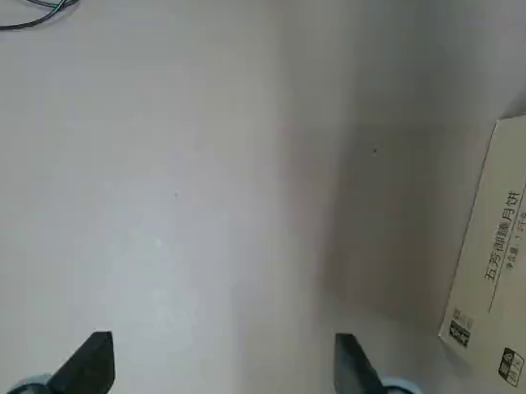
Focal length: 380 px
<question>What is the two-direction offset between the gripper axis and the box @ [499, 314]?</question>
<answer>right 314 mm; down 106 mm</answer>
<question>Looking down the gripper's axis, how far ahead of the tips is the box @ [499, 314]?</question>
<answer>295 mm</answer>
